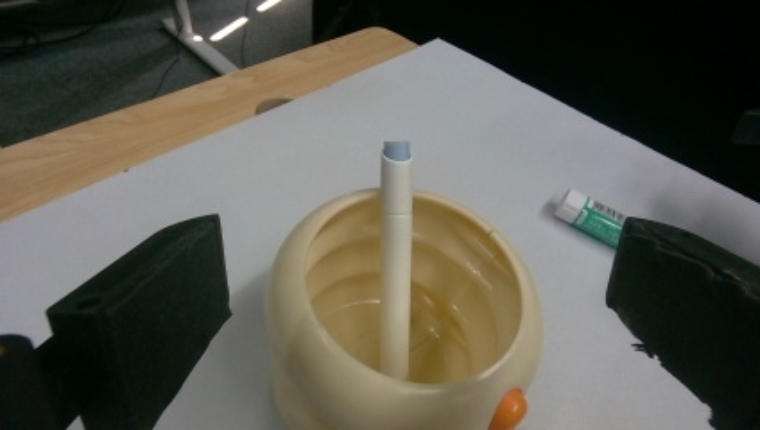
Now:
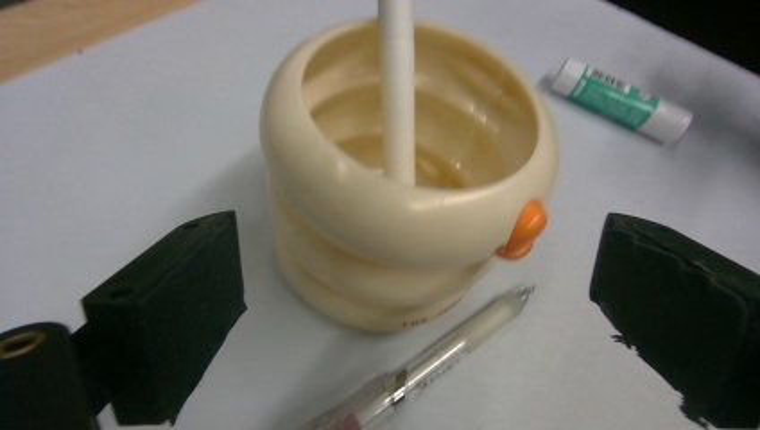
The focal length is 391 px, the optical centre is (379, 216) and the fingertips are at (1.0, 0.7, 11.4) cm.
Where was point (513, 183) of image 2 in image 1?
[495, 370]
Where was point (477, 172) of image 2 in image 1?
[473, 318]
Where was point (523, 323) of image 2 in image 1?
out of view
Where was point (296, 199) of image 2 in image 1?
[291, 370]
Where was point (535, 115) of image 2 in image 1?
[519, 288]
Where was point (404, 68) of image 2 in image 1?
[402, 241]
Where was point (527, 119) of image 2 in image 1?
[514, 291]
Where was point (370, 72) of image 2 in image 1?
[372, 228]
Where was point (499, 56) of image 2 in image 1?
[490, 228]
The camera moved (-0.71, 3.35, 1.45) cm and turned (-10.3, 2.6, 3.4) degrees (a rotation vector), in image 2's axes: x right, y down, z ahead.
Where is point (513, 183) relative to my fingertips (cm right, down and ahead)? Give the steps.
In image 1: (495, 370)
Lens distortion: small
With the camera's turn undone = (495, 370) rotated by (10.3, -2.6, -3.4) degrees = (477, 286)
Disparity in y = 286 − 183 = 103 px
Pixels from centre = 286 − 216 = 70 px
Depth = (focal length × move down − pixels from centre × move ahead) ÷ disparity = (391 × 3.35 − 70 × 1.45) ÷ 103 = (1309.85 − 101.5) ÷ 103 = 1208.35 ÷ 103 = 11.7 cm
Right of the camera = (x − centre x) × depth ÷ focal length = (513 − 379) × 11.7 ÷ 391 = 4.0 cm
Down from the camera = (y − centre y) × depth ÷ focal length = (183 − 216) × 11.7 ÷ 391 = -1.0 cm
Offset = (right, down, depth) − fingertips = (4.0, -1.0, 11.7) − (1.0, 0.7, 11.4) = (3.0, -1.7, 0.3) cm
Would closing now pinch that exact spot? maybe
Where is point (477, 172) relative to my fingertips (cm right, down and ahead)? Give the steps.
In image 1: (473, 318)
Lens distortion: small
With the camera's turn undone = (473, 318) rotated by (10.3, -2.6, -3.4) degrees = (456, 240)
Disparity in y = 240 − 172 = 68 px
Pixels from centre = 240 − 216 = 24 px
Depth = (focal length × move down − pixels from centre × move ahead) ÷ disparity = (391 × 3.35 − 24 × 1.45) ÷ 68 = (1309.85 − 34.8) ÷ 68 = 1275.05 ÷ 68 = 18.8 cm
Right of the camera = (x − centre x) × depth ÷ focal length = (477 − 379) × 18.8 ÷ 391 = 4.7 cm
Down from the camera = (y − centre y) × depth ÷ focal length = (172 − 216) × 18.8 ÷ 391 = -2.1 cm
Offset = (right, down, depth) − fingertips = (4.7, -2.1, 18.8) − (1.0, 0.7, 11.4) = (3.7, -2.8, 7.4) cm
Would closing now pinch that exact spot? no
